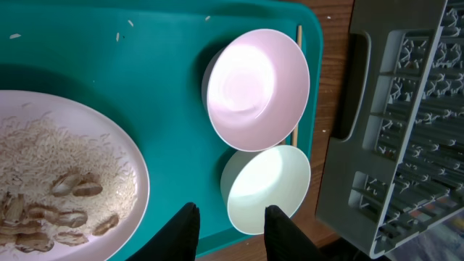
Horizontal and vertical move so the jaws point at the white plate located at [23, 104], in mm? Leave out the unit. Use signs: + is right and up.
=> -162, 11
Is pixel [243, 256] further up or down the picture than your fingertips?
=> Down
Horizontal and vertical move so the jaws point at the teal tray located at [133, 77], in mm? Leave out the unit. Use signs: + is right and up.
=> -91, 22
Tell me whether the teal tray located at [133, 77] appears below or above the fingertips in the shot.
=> Above
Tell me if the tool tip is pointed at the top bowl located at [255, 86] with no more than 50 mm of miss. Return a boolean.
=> True
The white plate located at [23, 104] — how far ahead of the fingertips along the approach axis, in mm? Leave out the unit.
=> 100
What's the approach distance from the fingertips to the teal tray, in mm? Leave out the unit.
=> 146
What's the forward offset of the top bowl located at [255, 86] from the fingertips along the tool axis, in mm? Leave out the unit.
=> 199
